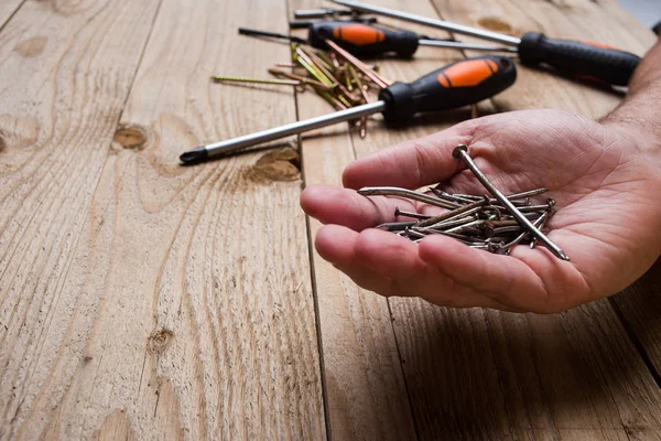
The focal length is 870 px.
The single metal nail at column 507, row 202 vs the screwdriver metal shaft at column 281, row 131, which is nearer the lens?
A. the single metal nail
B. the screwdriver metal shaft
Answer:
A
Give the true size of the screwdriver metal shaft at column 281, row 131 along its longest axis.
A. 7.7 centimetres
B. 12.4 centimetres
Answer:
B
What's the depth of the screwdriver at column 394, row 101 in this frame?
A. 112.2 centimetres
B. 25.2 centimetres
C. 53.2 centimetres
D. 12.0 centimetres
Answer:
C
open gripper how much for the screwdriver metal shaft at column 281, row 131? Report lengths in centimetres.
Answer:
0.5 centimetres.
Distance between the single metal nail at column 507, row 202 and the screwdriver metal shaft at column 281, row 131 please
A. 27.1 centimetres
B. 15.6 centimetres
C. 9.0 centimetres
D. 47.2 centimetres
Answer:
B
